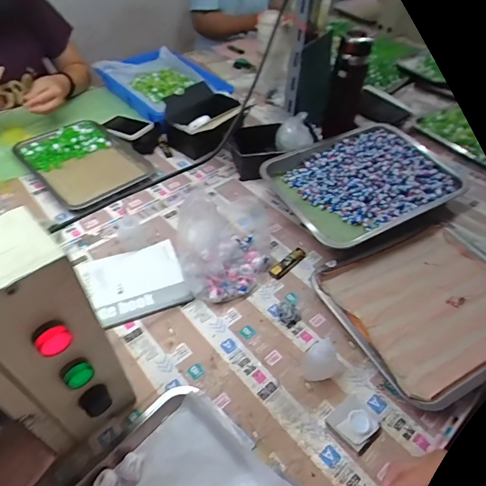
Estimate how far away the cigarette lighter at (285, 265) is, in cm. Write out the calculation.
Edges: (271, 277), (303, 250)
Actual size ≈ 7.4 cm
Size in the image = √((303 − 271)² + (277 − 250)²) = 42 px
Focal length ≈ 370 px
Depth = focal length × actual size / size in the image = 370 × 7.4 / 42 = 65.2 cm
